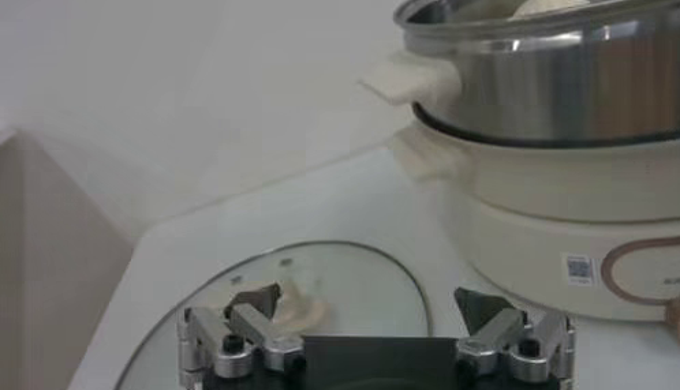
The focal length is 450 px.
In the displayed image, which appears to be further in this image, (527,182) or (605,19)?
(527,182)

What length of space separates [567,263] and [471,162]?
0.094m

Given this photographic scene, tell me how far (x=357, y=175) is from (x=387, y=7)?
22.7 cm

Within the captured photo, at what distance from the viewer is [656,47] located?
20.5 centimetres

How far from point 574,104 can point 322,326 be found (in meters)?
0.276

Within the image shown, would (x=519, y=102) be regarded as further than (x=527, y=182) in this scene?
No

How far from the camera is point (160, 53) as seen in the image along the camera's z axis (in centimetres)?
58.0

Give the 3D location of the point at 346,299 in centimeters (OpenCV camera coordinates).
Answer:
(0.6, 9.8, 42.5)

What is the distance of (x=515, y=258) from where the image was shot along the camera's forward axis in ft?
1.090

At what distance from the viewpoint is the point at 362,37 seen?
0.602 meters

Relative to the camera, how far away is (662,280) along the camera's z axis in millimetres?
278

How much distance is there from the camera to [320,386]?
0.455ft

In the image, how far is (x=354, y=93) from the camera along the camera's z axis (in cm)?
63.8

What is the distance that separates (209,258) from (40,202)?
29.6 cm

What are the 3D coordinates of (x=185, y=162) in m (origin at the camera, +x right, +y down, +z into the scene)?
(-0.224, -0.047, 0.655)

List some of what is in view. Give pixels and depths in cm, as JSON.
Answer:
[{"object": "cover", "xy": [350, 280], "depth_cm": 44.4}]

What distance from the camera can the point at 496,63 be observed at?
250 mm

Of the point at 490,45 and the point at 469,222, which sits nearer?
the point at 490,45
